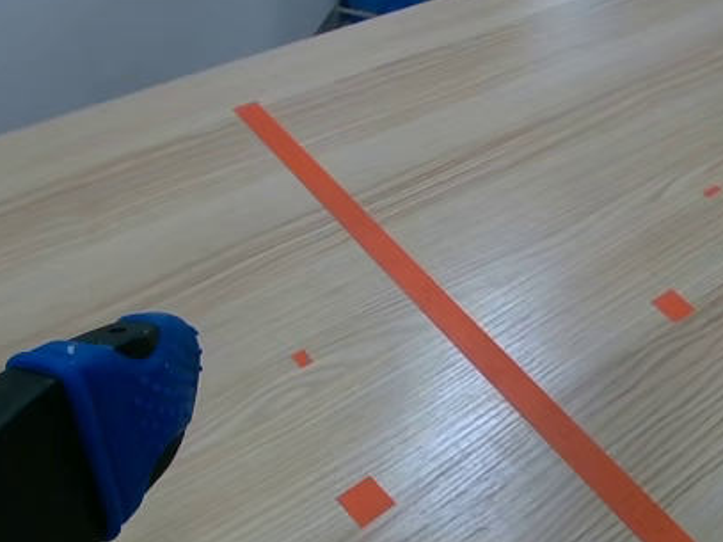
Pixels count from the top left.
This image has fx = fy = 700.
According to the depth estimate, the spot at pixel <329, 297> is 16.2 inches from the camera.
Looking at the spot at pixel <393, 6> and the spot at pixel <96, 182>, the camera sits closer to the spot at pixel <96, 182>.
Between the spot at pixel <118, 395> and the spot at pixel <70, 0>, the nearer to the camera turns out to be the spot at pixel <118, 395>.
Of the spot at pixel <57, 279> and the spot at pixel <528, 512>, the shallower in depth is the spot at pixel <528, 512>.
